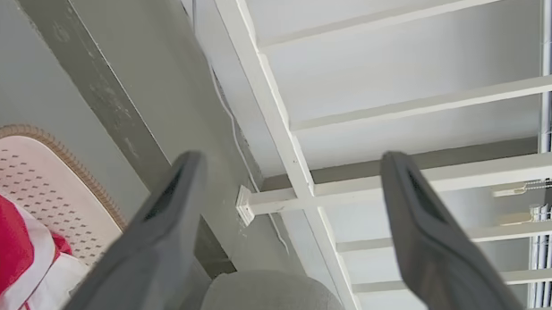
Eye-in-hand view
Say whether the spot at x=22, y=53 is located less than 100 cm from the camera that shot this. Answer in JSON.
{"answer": true}

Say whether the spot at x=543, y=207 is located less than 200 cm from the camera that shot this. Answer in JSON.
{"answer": true}

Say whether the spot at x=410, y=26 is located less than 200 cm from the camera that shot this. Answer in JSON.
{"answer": true}

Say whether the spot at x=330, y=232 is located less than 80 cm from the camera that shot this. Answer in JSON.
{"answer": false}

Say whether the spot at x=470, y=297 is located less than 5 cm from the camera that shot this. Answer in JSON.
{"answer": false}

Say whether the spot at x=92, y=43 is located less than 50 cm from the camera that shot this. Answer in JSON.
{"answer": false}

